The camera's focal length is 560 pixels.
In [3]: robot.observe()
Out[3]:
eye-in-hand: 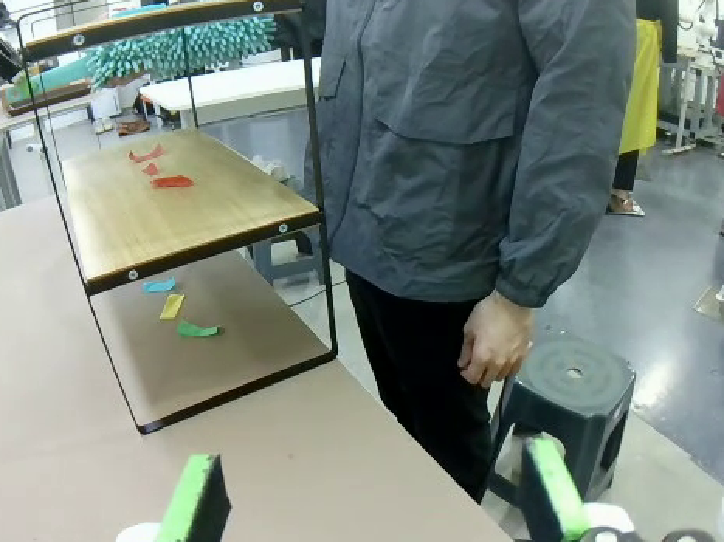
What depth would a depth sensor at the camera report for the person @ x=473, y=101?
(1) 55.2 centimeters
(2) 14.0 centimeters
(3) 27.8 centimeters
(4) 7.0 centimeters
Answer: 1
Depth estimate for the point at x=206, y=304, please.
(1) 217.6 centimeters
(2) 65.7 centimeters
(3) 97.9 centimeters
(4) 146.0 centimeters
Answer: 2
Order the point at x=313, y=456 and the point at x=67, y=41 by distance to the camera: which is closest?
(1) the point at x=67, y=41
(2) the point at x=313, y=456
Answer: 1
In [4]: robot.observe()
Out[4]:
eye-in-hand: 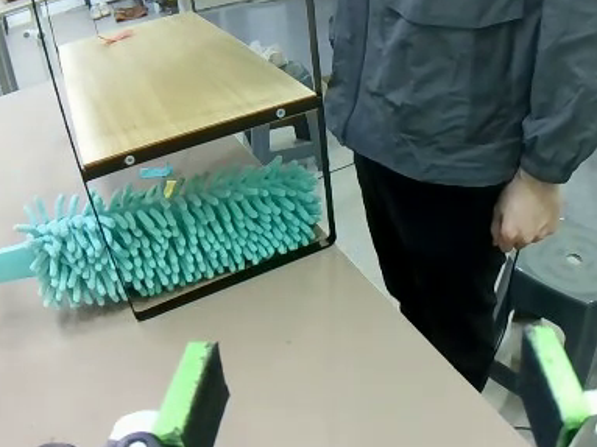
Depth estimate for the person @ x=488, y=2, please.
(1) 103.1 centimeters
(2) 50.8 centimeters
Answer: 2
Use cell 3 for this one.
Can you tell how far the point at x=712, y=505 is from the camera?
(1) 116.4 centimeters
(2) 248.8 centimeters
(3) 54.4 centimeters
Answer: 1
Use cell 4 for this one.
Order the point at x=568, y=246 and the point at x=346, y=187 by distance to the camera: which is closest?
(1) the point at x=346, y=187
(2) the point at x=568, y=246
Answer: 2
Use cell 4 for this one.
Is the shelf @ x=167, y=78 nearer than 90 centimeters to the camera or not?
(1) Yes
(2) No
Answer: 1
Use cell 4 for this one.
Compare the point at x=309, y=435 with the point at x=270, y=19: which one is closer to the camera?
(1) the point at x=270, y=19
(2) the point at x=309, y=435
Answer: 2
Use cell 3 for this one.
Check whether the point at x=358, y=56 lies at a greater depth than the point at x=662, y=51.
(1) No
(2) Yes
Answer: 1
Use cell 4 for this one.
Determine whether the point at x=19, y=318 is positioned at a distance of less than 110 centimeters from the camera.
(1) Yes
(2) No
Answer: 1
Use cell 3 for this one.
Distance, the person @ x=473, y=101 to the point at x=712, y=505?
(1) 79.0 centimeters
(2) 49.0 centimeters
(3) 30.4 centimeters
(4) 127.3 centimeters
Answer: 4
